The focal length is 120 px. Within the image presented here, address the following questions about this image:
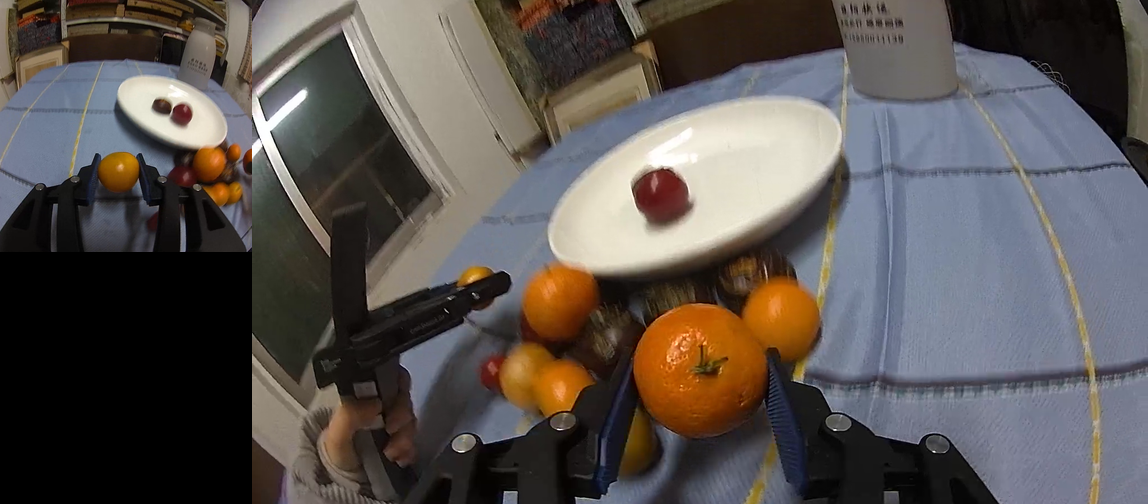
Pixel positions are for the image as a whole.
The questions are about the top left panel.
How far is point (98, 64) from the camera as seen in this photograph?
18.51 inches

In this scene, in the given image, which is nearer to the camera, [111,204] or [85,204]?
[85,204]

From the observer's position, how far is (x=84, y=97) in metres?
0.28

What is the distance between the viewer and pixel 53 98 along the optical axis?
0.26 metres

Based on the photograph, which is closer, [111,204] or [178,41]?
[111,204]

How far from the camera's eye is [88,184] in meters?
0.07

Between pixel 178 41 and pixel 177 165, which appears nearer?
pixel 177 165

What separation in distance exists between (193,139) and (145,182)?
16.0cm

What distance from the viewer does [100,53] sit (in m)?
0.94

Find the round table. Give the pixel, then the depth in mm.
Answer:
[42,116], 213 mm

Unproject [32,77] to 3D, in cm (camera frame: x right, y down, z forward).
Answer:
(-40.2, -21.5, 36.8)

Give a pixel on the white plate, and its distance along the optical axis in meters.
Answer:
[207, 134], 0.209 meters

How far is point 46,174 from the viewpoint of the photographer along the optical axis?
13.1 cm

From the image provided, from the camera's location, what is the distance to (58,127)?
19.8cm

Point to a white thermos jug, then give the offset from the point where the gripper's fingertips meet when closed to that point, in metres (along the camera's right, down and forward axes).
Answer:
(199, 54), offset (0.281, -0.294, 0.184)

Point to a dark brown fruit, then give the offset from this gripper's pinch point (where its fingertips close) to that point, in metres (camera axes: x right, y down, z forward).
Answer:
[161, 105], offset (0.080, -0.076, 0.098)

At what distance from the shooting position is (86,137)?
0.19 m

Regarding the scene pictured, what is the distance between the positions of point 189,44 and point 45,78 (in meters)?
0.57

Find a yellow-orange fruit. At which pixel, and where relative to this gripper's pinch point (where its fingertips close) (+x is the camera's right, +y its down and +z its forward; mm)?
[119, 171], offset (4, -1, -41)

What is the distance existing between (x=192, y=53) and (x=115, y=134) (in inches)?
16.12

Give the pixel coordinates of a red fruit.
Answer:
[182,114]

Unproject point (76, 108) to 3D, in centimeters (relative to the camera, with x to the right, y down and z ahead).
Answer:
(-10.6, -3.7, 24.0)

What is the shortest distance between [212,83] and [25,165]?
778mm
